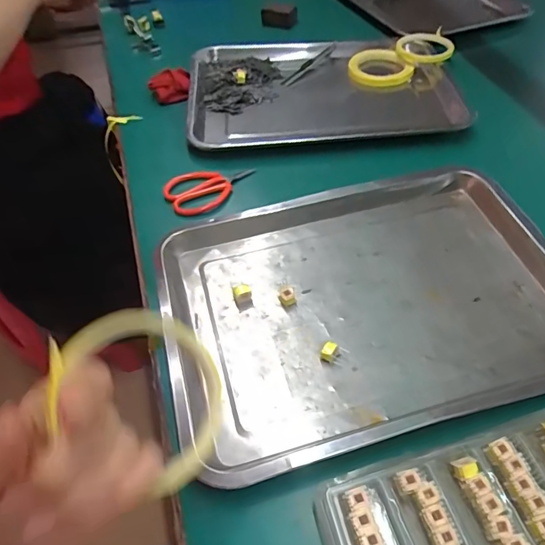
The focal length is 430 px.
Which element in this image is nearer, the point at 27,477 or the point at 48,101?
the point at 27,477

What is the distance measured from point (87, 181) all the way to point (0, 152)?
0.128 m

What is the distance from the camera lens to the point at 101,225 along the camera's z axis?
798 mm

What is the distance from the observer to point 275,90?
2.345 ft

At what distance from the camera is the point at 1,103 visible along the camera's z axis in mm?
792

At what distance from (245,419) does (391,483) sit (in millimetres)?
123

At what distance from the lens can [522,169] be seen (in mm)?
743

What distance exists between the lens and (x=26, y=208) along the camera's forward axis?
791mm

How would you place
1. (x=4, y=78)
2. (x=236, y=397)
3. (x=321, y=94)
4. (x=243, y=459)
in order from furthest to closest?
(x=4, y=78) > (x=321, y=94) > (x=236, y=397) > (x=243, y=459)

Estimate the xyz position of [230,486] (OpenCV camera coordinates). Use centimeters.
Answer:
(-2.9, 14.9, 28.7)

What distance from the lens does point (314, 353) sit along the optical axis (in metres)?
0.383

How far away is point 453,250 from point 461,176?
0.324 ft

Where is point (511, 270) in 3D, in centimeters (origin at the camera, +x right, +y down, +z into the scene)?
(24.8, -0.1, 43.2)

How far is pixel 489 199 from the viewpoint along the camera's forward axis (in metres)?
0.486

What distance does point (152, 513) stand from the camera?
533 mm

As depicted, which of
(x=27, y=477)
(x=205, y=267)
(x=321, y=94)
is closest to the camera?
(x=27, y=477)

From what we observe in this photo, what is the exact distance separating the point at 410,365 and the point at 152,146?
48.3cm

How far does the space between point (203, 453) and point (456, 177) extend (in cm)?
42.3

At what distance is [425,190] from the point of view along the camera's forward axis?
50.7 cm

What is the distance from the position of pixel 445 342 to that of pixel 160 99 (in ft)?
1.812

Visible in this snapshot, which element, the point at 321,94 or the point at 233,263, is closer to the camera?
the point at 233,263

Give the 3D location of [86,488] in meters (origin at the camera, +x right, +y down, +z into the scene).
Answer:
(-0.079, 0.093, 0.182)

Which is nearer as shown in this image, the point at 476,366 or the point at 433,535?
the point at 433,535
